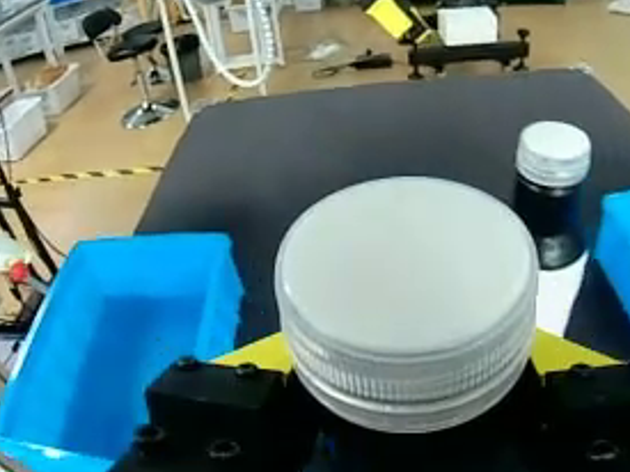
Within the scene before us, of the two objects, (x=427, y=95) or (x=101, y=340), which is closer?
(x=101, y=340)

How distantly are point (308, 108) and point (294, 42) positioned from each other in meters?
2.697

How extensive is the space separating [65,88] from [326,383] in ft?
11.102

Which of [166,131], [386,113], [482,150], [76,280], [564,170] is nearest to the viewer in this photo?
[564,170]

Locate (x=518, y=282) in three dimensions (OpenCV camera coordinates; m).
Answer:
(0.032, 0.008, 0.072)

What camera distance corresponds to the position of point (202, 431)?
82 millimetres

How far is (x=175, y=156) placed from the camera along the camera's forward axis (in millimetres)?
680

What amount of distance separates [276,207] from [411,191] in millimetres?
471

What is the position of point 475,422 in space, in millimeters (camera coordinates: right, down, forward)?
(29, 37, 85)

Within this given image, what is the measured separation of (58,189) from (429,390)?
97.14 inches

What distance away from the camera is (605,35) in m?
2.619

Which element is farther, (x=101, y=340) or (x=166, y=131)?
(x=166, y=131)

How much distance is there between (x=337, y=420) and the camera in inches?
3.50

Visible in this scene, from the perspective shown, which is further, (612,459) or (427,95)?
(427,95)

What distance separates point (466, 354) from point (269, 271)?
0.417 meters

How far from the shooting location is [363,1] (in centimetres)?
40.7

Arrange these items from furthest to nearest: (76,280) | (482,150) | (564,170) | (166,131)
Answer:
(166,131) → (482,150) → (76,280) → (564,170)

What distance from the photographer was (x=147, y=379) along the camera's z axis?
39.3cm

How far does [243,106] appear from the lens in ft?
2.525

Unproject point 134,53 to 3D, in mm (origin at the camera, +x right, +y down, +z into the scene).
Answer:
(-1014, -907, 2347)

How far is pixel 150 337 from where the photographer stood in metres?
0.427

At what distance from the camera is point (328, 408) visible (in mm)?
88

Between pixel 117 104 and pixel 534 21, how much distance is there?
2917mm
